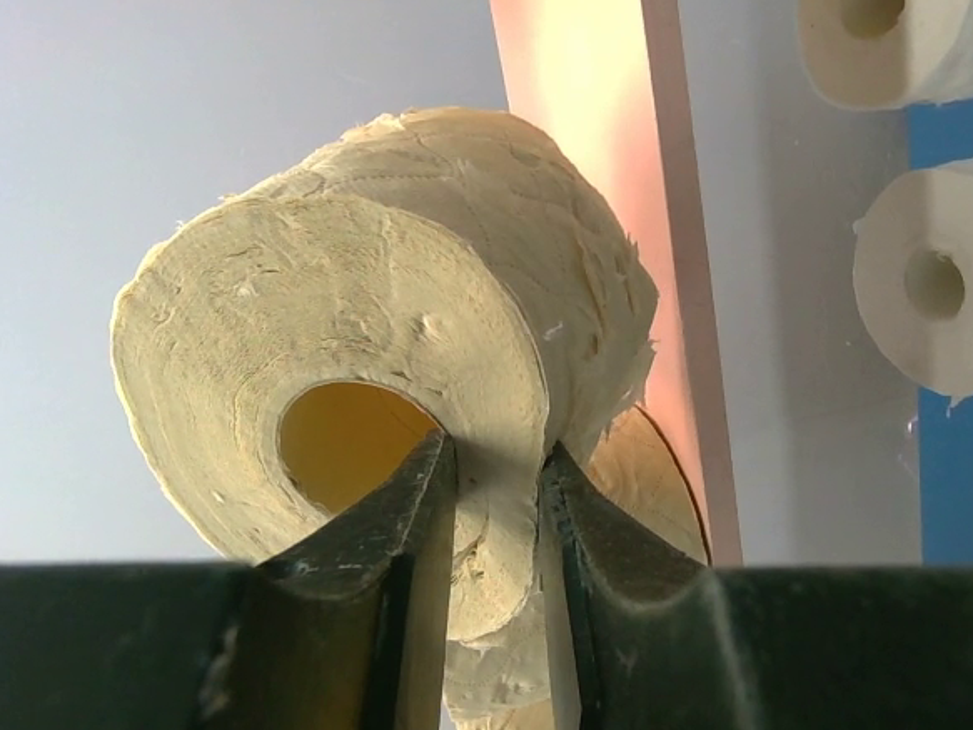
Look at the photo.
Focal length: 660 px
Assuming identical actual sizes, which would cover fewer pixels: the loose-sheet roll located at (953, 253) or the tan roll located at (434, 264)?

The loose-sheet roll.

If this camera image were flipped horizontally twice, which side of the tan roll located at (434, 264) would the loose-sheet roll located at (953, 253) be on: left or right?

Right.

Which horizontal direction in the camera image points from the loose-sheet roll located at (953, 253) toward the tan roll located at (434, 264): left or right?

Left.

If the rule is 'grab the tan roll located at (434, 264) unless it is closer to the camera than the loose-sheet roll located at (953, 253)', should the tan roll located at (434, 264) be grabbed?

No.

